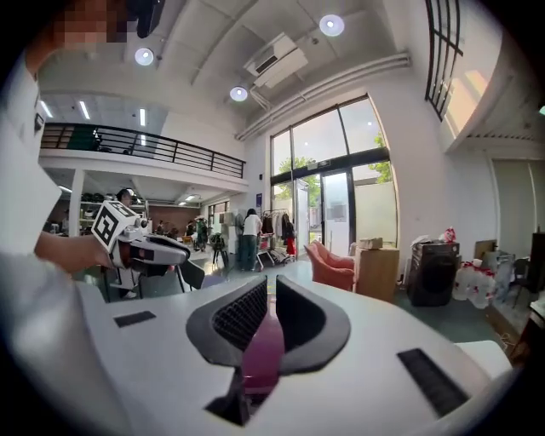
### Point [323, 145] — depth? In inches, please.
128.1 in

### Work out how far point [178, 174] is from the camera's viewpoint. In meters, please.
3.163 m

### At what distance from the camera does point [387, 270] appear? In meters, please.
1.277 m

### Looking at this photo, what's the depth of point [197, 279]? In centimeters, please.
116.7 cm

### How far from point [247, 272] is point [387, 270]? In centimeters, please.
270.4 cm

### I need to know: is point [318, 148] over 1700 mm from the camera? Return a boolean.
true

